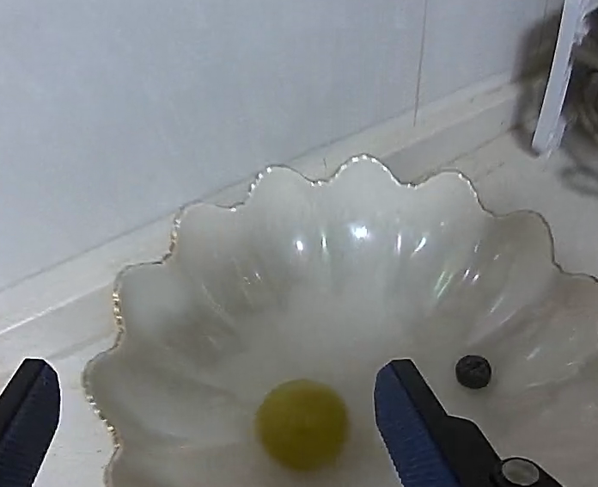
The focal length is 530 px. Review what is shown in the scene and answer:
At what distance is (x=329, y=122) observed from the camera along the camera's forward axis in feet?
1.214

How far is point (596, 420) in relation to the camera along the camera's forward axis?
236 millimetres

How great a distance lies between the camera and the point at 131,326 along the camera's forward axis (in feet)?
0.910

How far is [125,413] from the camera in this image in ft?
0.811

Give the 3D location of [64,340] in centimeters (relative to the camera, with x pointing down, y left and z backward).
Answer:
(6.6, 15.3, -32.2)

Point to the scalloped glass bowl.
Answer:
(309, 238)

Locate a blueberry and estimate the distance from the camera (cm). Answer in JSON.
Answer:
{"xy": [472, 372], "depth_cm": 29.8}

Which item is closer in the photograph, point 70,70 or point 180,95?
point 70,70

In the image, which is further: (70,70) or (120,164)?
(120,164)

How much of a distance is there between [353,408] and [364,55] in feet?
0.758

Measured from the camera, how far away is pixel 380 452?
0.280 metres

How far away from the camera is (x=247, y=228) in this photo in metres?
0.340

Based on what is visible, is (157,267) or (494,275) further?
(494,275)

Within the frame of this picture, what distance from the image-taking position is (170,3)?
0.808ft

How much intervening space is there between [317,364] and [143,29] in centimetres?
21.9

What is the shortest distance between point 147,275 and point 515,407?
9.11 inches

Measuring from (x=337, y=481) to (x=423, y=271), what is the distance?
5.92 inches

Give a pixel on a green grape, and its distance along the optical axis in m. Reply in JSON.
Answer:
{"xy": [302, 425], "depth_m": 0.250}

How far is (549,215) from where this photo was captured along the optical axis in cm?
41.9

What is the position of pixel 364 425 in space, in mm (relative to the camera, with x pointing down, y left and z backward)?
(104, -40, -292)
